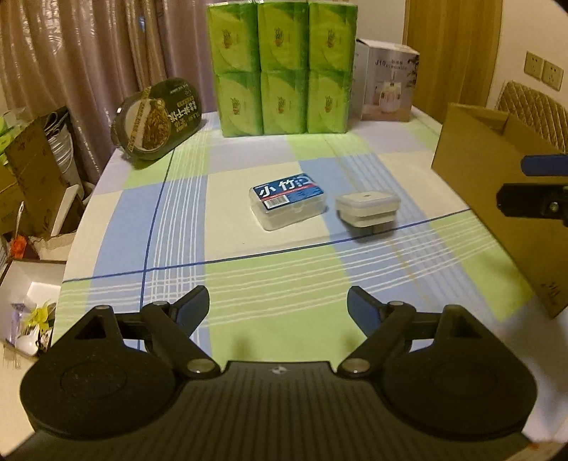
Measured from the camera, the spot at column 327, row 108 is 454 millimetres away.
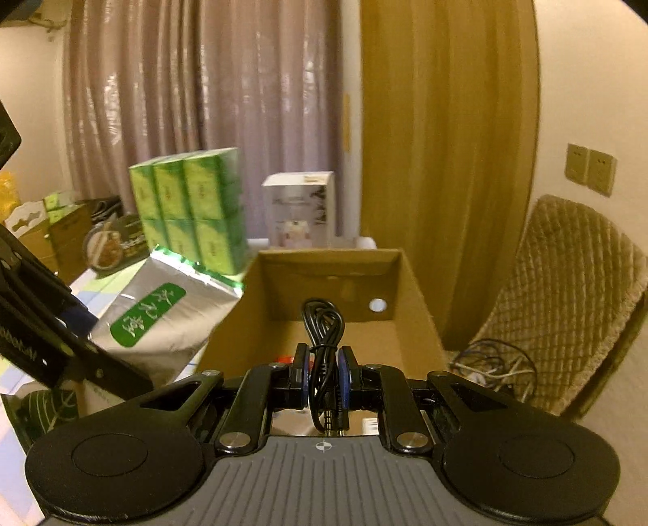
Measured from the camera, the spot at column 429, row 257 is 811 millimetres away.
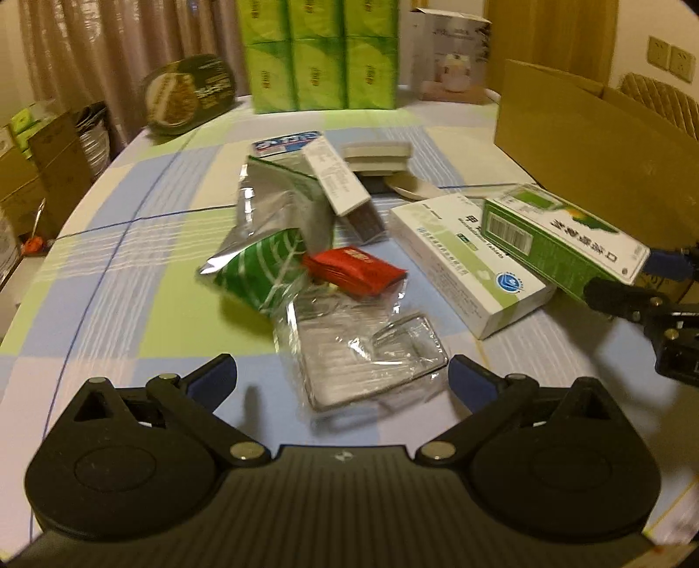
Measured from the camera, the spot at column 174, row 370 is 173 millimetres away.
